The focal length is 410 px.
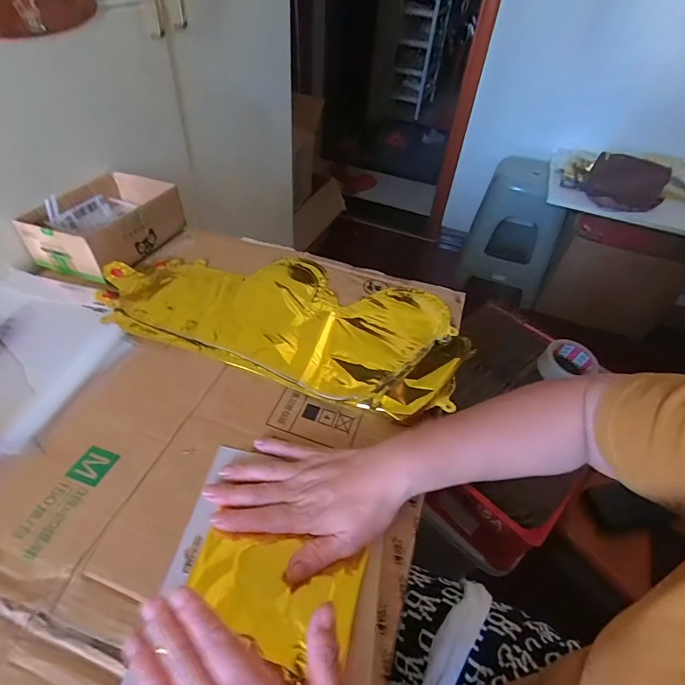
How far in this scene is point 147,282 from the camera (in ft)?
1.84

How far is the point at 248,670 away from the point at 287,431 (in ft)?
0.68

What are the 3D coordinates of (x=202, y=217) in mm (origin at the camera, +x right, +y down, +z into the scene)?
(-439, -391, 1285)

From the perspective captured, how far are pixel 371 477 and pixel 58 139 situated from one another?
32.64 inches

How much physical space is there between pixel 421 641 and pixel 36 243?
27.83 inches

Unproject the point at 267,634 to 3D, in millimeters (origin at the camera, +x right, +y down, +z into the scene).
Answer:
(-54, 211, 295)

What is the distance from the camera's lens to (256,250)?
2.173 ft

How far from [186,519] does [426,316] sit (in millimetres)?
375

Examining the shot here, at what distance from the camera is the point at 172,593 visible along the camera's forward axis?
27.4cm

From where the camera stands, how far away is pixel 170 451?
0.39 meters

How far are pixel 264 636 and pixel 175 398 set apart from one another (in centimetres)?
23.5

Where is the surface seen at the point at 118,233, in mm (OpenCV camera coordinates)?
(-311, -152, 568)

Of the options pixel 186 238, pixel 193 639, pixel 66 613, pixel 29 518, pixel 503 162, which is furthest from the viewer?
pixel 503 162

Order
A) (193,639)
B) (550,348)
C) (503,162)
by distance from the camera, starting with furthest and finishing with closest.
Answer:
(503,162) → (550,348) → (193,639)

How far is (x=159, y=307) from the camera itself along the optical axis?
1.728 ft

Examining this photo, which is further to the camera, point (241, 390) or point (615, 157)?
point (615, 157)

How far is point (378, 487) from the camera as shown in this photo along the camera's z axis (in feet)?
1.10

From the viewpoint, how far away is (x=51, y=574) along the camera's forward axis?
12.34 inches

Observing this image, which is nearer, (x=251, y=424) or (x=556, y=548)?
(x=251, y=424)

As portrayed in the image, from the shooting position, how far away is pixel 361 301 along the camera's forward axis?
57.2 centimetres

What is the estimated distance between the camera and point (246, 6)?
1.02m

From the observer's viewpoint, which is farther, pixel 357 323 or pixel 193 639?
pixel 357 323

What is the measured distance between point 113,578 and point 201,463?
0.355 ft
